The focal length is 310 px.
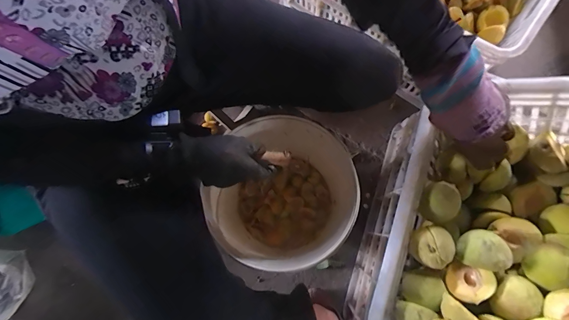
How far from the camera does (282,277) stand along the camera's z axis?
0.758 metres

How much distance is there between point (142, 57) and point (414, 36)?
0.984 ft

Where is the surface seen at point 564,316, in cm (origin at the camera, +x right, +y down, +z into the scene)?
(30.2, 16.9, 33.0)

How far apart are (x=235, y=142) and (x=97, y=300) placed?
68.2cm

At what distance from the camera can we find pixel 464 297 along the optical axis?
372 mm

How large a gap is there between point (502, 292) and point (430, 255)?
89 millimetres

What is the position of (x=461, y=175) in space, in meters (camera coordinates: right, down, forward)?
(0.247, 0.021, 0.426)

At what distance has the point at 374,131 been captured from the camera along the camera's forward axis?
2.668 feet

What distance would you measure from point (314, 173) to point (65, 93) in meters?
0.546

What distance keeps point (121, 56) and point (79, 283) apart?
2.267ft

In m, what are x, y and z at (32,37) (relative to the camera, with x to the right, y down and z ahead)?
(-0.194, -0.094, 0.235)

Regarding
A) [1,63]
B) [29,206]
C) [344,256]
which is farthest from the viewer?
[344,256]

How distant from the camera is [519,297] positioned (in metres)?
0.350

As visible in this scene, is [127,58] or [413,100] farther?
[413,100]

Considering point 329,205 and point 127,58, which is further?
point 329,205

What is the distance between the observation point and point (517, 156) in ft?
1.401

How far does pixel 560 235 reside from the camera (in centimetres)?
37.0

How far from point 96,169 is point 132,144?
0.166ft

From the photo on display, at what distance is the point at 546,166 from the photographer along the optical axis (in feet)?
1.328

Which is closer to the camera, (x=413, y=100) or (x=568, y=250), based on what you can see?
(x=568, y=250)

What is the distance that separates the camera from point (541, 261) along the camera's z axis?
0.358 m

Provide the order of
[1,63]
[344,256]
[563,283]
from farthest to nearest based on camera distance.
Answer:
[344,256]
[563,283]
[1,63]

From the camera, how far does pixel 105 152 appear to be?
1.234 ft
